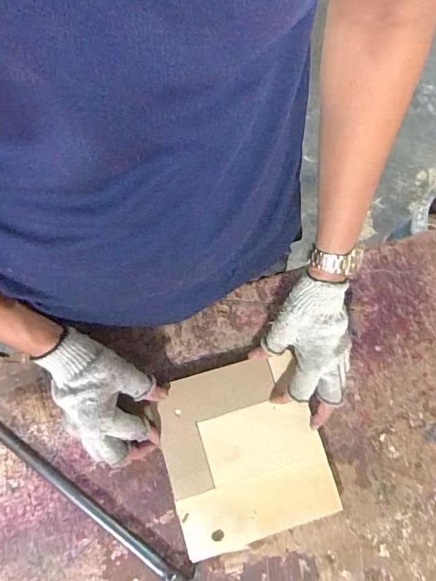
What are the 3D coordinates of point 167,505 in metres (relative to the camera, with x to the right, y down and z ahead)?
(-0.057, 0.243, 0.514)

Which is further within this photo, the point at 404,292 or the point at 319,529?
the point at 404,292

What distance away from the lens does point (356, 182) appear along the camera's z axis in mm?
422

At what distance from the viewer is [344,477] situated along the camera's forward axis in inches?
20.86

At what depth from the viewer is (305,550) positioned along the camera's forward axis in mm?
511

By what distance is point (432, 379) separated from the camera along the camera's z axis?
0.560 m

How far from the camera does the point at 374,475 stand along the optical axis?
533 mm

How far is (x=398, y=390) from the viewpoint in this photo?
1.823 ft

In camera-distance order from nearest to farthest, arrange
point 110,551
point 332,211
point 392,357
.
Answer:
point 332,211, point 110,551, point 392,357

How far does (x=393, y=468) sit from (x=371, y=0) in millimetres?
478

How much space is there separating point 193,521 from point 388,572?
22.6 centimetres

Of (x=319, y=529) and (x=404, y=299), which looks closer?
(x=319, y=529)

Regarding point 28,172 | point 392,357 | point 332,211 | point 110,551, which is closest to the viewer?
point 28,172

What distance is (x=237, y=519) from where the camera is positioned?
49.7 cm

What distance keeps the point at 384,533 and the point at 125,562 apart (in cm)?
29.3

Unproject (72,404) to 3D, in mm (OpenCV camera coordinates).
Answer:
(-145, 114, 455)

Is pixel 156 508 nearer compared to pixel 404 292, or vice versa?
pixel 156 508

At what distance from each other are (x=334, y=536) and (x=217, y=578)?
138 mm

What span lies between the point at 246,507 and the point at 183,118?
1.383 ft

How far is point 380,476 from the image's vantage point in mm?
532

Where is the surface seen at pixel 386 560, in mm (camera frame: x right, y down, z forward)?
(190, 305, 512)

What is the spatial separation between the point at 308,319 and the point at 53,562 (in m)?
0.380

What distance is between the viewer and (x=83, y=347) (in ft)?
1.522
